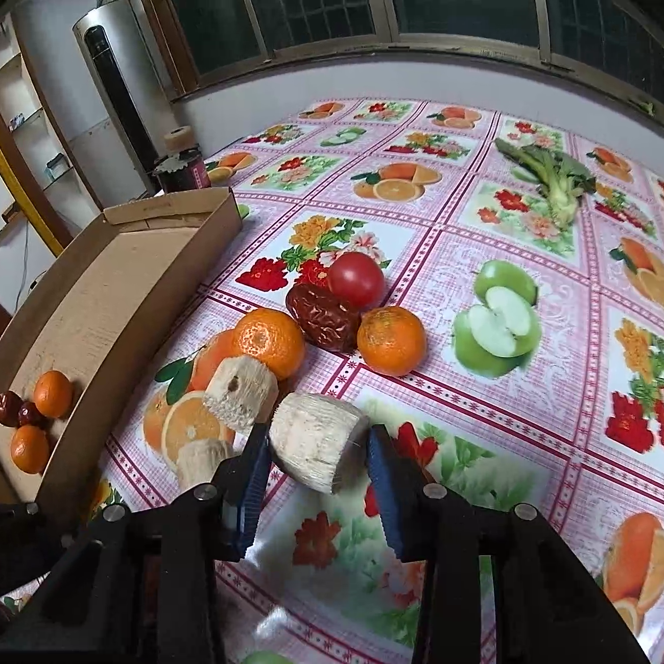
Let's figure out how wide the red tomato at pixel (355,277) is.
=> roughly 3.2 cm
